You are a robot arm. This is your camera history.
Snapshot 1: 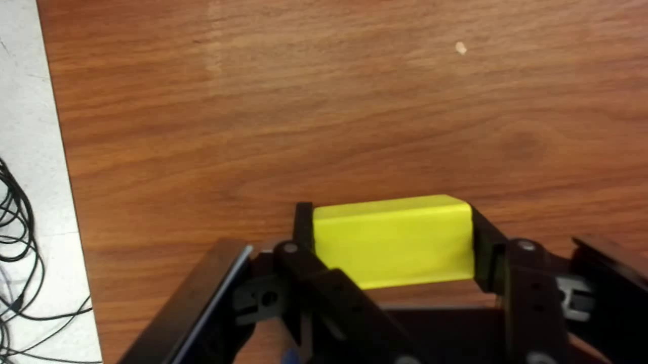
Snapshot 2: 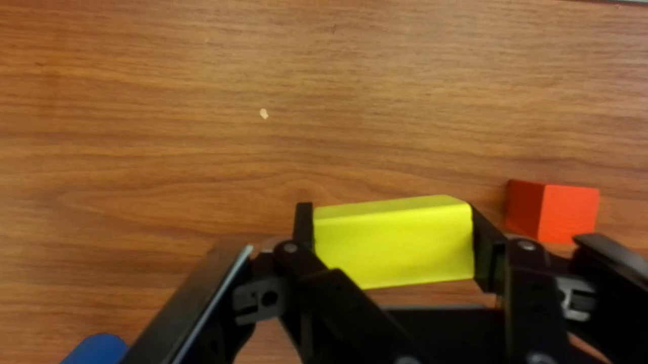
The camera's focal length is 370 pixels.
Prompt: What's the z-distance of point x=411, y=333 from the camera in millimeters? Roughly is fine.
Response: ~84 millimeters

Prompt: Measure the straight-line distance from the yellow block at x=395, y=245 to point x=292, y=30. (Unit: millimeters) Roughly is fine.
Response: ~135 millimeters

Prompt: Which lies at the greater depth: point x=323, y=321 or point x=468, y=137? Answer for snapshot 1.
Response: point x=468, y=137

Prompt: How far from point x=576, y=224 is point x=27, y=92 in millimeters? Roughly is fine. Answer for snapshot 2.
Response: ~303 millimeters

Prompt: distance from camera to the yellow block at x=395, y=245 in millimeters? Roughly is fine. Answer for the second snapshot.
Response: ~146 millimeters

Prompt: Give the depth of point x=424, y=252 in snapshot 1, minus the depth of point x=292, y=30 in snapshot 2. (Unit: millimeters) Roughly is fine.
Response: -61 millimeters

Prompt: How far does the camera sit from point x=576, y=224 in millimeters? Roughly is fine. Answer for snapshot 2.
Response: ~194 millimeters

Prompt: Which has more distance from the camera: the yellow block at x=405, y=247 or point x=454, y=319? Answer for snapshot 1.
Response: the yellow block at x=405, y=247

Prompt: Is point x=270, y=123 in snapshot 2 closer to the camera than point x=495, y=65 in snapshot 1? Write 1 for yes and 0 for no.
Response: 0

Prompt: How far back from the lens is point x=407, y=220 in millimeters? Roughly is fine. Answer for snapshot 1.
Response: ~146 millimeters

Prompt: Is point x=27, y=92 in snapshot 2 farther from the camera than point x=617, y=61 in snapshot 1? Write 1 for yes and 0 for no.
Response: 1

